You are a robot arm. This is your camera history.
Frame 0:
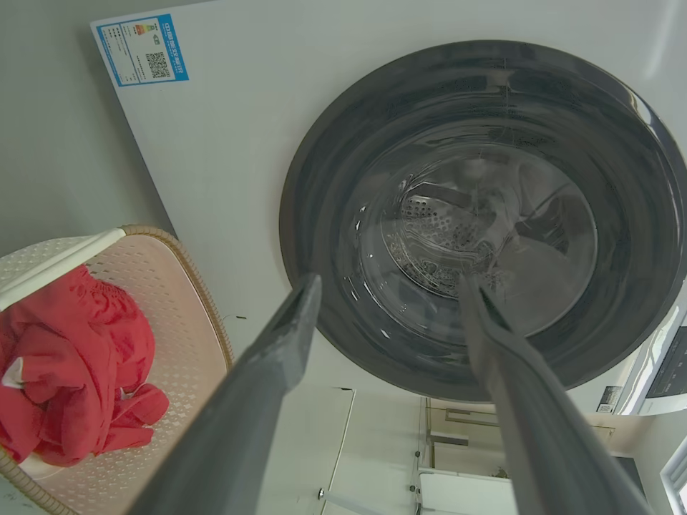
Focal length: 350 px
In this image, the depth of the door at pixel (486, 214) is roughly 43.6 cm.
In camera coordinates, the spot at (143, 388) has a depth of 46.6 cm.
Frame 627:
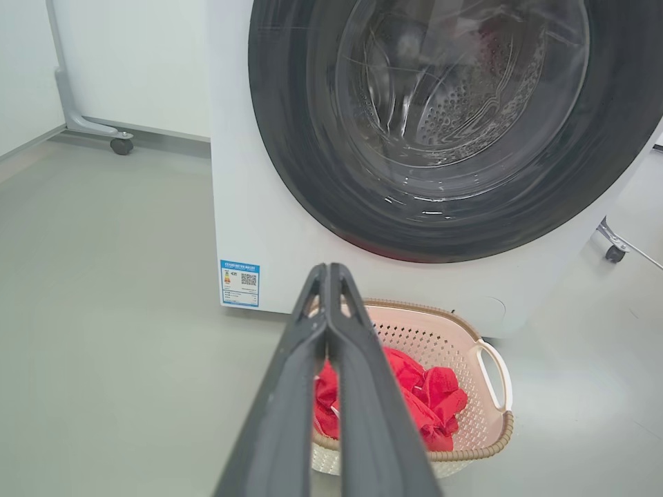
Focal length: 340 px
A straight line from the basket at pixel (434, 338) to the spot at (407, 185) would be 26.5 cm long.
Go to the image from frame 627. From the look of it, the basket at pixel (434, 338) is 57.1 cm from the camera.
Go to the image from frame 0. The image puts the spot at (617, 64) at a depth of 29.4 cm.
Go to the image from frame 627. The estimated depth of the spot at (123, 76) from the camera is 109.4 cm.
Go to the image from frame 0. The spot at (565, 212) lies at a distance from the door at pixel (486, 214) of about 9.3 cm.
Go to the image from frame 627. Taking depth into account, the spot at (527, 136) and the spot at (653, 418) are 69.6 cm apart.
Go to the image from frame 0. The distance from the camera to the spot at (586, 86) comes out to 28.9 cm.
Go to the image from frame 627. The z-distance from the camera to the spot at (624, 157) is 43.3 cm.
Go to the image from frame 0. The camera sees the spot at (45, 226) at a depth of 43.8 cm.
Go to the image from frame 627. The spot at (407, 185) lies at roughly 49.8 cm from the camera.
